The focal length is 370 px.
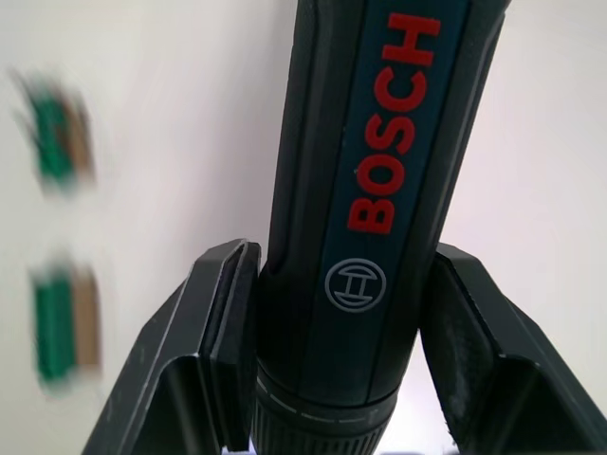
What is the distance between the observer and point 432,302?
0.077 metres

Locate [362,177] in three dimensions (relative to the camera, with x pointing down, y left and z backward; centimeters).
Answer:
(-0.8, -1.0, -6.3)

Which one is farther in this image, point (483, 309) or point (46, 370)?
point (46, 370)

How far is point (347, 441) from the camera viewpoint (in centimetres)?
8.2

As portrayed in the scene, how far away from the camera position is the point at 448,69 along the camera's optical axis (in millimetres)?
59

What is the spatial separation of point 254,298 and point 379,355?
28 mm

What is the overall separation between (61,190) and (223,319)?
156mm

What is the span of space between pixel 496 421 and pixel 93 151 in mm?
189

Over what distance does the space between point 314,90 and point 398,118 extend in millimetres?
15

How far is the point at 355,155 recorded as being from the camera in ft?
0.203

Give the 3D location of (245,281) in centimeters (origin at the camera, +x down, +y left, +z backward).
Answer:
(1.1, 1.1, -7.1)

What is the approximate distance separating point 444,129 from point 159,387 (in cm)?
6.0

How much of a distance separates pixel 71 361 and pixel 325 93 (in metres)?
0.172

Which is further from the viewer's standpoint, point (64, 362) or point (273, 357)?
point (64, 362)

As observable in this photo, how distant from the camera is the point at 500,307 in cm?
6.4

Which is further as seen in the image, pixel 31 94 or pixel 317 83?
pixel 31 94

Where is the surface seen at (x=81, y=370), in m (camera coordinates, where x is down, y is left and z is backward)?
(0.066, 0.100, -0.165)

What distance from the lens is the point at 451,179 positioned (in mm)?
66

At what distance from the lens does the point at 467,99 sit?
2.44 inches

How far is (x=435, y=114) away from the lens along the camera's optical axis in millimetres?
61

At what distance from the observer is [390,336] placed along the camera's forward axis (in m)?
0.075
